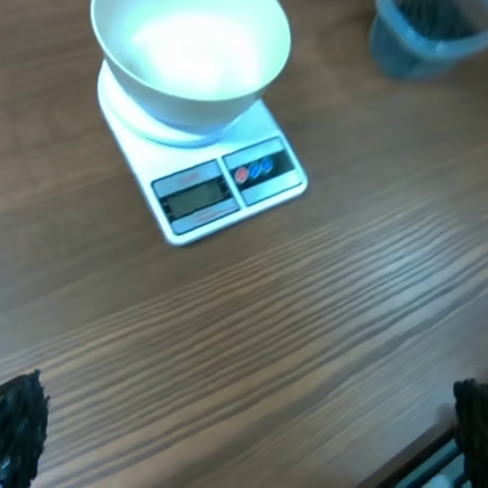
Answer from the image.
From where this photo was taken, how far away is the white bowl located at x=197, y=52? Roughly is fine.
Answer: Somewhere near 432 mm.
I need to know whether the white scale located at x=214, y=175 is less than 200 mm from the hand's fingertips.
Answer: No
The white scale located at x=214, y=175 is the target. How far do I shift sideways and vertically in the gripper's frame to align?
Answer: Move 42 mm left and 51 mm down.
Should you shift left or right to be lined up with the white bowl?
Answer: Easy: left.
